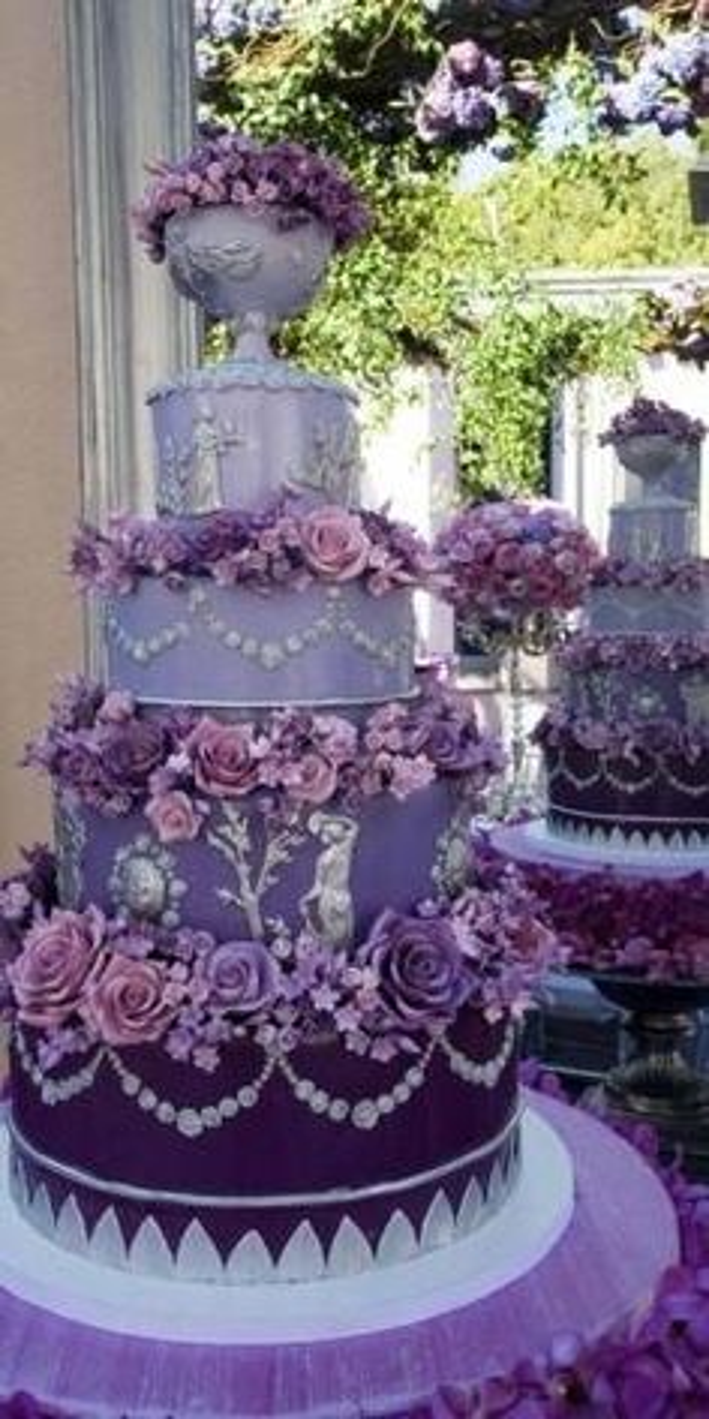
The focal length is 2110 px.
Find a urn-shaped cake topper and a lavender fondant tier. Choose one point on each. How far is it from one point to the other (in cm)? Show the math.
Urn-shaped cake topper: pixel (247, 229), depth ≈ 162.8 cm
Lavender fondant tier: pixel (268, 864), depth ≈ 160.1 cm
Gap across the image ≈ 48.7 cm
Depth gap = 162.8 − 160.1 = 2.7 cm
Distance = √(gap across the image² + depth gap²) = √(48.7² + 2.7²) = 48.8 cm
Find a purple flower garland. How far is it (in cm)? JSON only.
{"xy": [256, 753], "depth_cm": 157.5}
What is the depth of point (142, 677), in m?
1.672
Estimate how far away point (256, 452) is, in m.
1.655
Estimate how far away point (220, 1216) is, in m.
1.580
